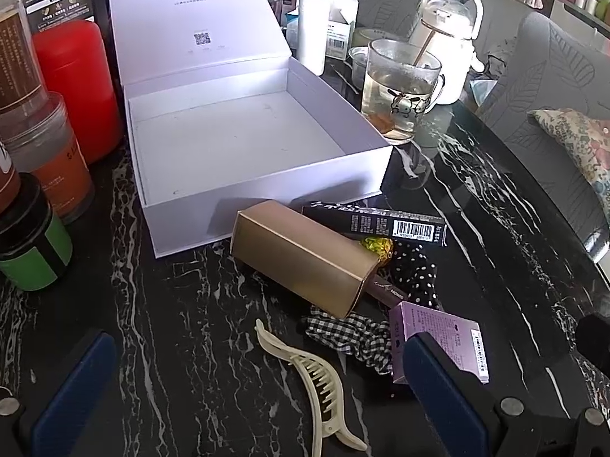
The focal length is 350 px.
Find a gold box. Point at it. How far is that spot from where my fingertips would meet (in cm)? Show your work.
Where the fingertips would meet: pixel (254, 321), depth ≈ 13.1 cm
Gold box: pixel (327, 268), depth ≈ 21.6 cm
Ahead = object depth - fingertip depth = 21.6 - 13.1 = 8.5 cm
Right of the fingertips ≈ 4.6 cm
Down from the fingertips ≈ -1.1 cm
Straight-line distance = √(ahead² + right² + down²) = √(8.5² + 4.6² + (-1.1)²) = 9.7 cm
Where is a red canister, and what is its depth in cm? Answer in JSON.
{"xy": [70, 49], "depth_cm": 26.3}
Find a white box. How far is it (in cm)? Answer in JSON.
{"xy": [230, 125], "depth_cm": 39.8}
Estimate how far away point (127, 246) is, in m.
0.288
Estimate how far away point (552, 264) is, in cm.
27.0
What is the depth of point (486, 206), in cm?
32.3
